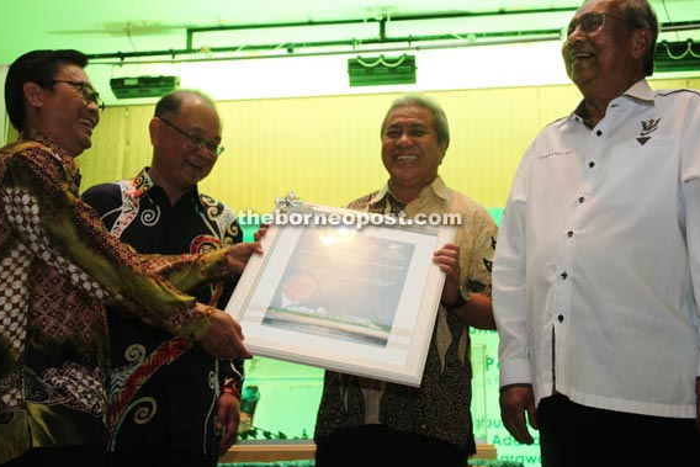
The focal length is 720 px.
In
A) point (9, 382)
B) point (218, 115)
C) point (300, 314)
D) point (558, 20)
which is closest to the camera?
point (9, 382)

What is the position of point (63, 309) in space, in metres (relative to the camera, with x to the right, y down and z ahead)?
(-0.73, 0.19, 1.83)

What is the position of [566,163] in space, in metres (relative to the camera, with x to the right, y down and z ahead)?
(0.62, -0.20, 2.05)

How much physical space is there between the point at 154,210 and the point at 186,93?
0.51m

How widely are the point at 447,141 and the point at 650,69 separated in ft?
2.56

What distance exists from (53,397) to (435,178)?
151 cm

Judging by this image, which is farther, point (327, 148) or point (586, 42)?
point (327, 148)

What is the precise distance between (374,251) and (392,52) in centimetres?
613

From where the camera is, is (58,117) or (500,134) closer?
(58,117)

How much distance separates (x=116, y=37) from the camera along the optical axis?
807 cm

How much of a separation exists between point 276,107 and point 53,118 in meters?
6.90

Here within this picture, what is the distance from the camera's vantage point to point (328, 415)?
2293mm

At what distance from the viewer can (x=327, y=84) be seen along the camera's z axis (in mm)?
9174

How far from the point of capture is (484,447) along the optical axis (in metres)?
3.91

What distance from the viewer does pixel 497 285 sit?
6.89 feet

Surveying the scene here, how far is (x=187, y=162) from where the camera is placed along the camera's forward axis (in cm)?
255

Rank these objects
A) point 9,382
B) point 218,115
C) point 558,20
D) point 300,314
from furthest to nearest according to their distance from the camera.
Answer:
point 558,20 → point 218,115 → point 300,314 → point 9,382

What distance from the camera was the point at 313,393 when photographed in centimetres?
744

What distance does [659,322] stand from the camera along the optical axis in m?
1.73

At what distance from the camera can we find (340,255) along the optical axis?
7.43ft

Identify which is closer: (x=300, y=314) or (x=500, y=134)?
(x=300, y=314)

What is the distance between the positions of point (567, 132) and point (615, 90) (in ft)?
0.58

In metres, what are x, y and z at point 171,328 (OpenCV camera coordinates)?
(-0.50, 0.27, 2.02)
